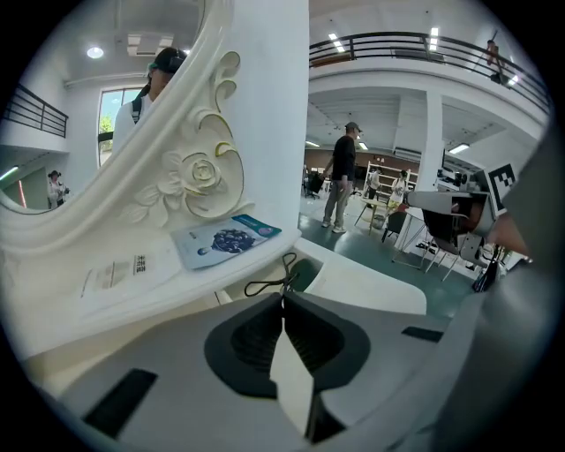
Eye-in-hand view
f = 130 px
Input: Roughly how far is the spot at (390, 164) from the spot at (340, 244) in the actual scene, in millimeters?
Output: My estimate is 4795 millimeters.
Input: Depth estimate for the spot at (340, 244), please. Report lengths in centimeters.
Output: Approximately 208.7 centimeters.
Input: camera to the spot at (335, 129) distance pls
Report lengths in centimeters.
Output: Looks like 347.2 centimeters.
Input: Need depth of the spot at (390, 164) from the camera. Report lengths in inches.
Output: It's 164.2 inches away.
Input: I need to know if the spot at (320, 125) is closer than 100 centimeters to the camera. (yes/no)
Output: No.
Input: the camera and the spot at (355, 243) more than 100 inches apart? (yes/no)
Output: No.
